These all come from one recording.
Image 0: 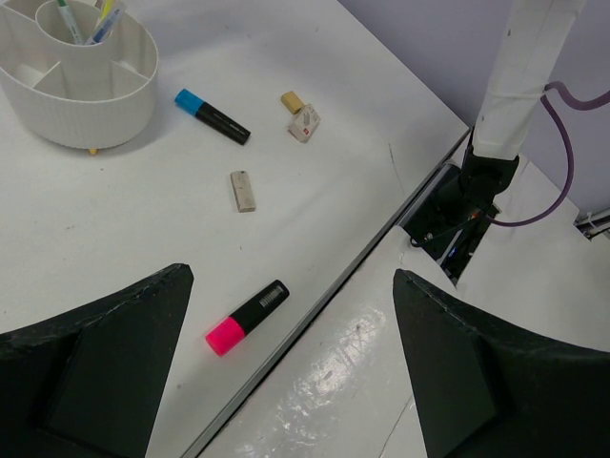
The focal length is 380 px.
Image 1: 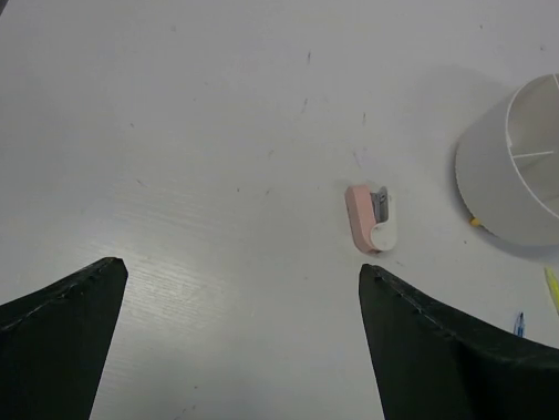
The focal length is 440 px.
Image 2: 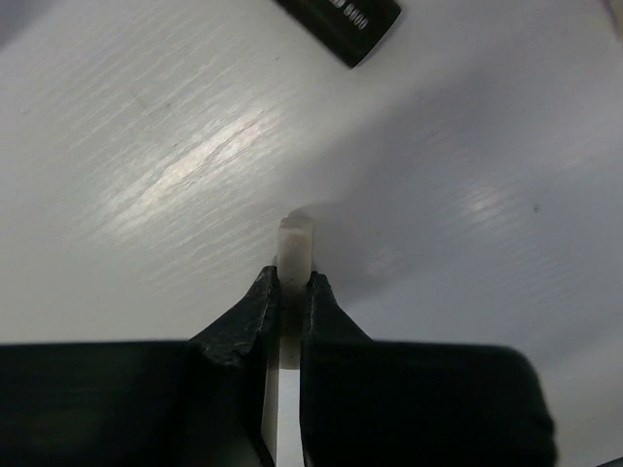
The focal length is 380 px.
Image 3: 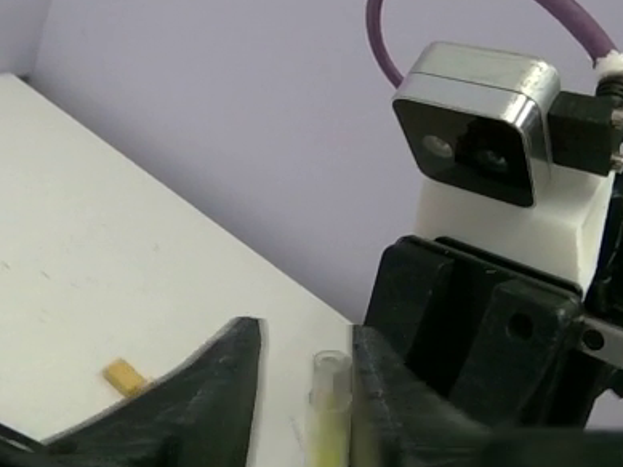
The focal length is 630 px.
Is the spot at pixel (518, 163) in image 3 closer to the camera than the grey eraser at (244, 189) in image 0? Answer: Yep.
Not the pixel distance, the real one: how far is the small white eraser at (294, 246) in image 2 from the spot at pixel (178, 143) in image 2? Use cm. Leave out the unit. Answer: 5.7
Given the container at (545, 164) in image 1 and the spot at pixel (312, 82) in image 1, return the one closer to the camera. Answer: container at (545, 164) in image 1
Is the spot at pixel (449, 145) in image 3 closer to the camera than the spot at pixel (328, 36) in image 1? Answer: Yep.
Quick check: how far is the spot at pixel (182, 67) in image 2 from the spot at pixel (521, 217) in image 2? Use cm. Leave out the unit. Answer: 13.4
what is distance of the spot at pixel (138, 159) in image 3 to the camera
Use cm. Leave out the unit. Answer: 92.6
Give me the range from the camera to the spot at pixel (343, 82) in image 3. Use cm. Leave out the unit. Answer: 77.5
